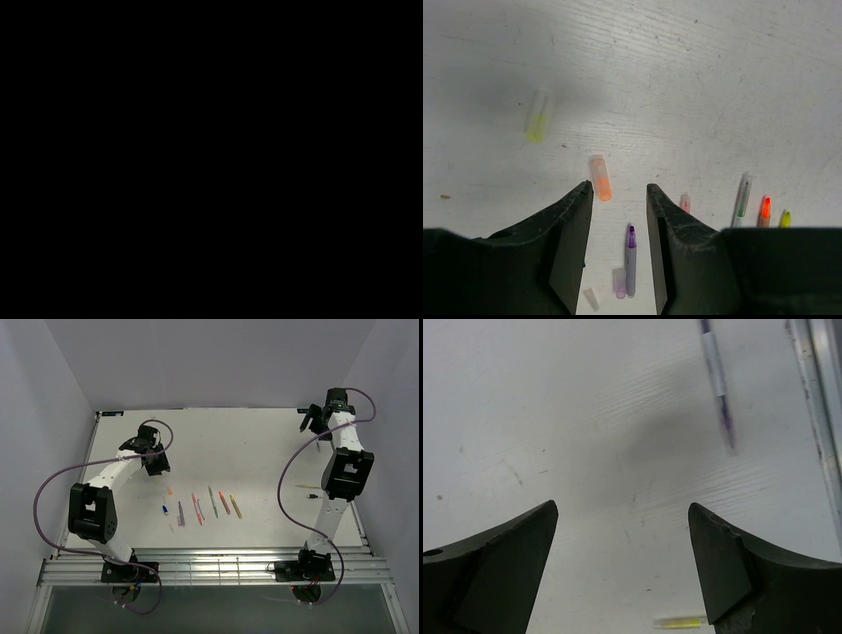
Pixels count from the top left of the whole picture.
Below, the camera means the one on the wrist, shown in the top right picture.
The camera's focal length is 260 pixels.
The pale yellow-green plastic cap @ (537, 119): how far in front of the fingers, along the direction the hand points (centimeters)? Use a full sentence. Moving straight along its axis, the tool tip reaches the level of the pale yellow-green plastic cap @ (537, 119) after 7.1 cm.
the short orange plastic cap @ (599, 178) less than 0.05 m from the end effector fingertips nope
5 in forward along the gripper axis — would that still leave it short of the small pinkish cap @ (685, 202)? nope
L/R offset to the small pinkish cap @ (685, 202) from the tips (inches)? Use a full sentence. The off-center distance of the small pinkish cap @ (685, 202) from the gripper centerline is 2.6 in right.
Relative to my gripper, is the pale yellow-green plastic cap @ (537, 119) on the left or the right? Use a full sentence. Compared with the jaws, the pale yellow-green plastic cap @ (537, 119) is off to the left.
